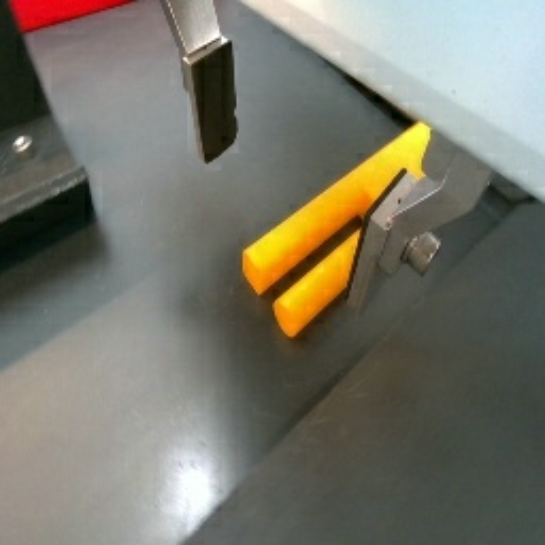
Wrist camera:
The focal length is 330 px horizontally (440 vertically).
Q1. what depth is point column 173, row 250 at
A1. 18.0cm

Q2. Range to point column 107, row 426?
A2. 13.6cm

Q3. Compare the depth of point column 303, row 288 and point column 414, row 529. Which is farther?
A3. point column 303, row 288

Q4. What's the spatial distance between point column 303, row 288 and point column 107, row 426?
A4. 9.4cm

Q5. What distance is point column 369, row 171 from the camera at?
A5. 19.4cm

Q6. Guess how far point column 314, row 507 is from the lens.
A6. 9.8cm

